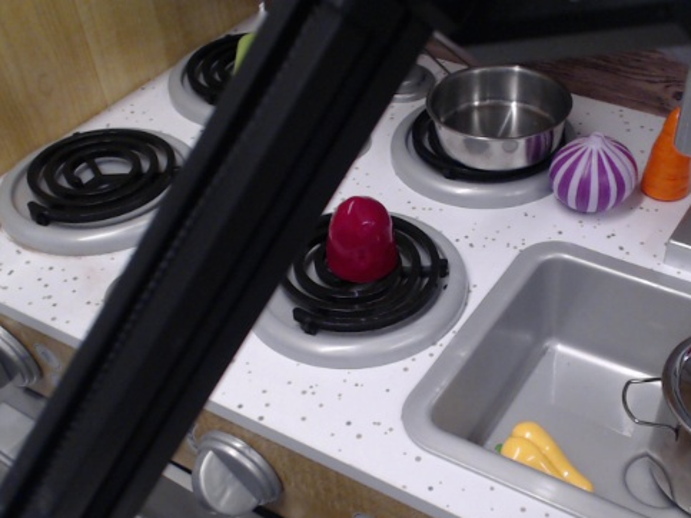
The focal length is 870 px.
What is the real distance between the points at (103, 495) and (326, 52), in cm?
9.9
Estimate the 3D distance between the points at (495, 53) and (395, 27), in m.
0.019
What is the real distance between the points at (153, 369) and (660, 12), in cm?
11.1
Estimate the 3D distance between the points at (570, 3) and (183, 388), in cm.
10.3
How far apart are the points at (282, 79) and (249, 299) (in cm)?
4.3
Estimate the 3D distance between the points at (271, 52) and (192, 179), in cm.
2.8
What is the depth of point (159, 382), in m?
0.170
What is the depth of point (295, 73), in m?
0.153
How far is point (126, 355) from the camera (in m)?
0.167
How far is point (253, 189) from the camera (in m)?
0.158
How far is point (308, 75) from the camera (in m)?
0.151
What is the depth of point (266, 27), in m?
0.160
